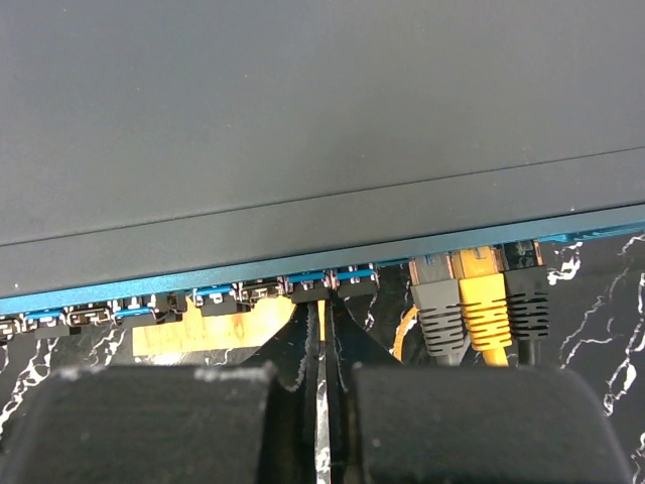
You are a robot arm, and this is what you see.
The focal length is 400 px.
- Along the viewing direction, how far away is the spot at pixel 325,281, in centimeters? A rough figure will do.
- 12 cm
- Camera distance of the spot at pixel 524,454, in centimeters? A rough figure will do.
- 3 cm
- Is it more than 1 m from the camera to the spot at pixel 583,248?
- no
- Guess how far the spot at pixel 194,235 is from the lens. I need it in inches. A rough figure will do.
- 5 in
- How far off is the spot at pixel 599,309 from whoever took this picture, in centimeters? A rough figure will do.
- 42 cm
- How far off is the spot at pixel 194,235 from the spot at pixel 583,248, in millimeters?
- 453 mm
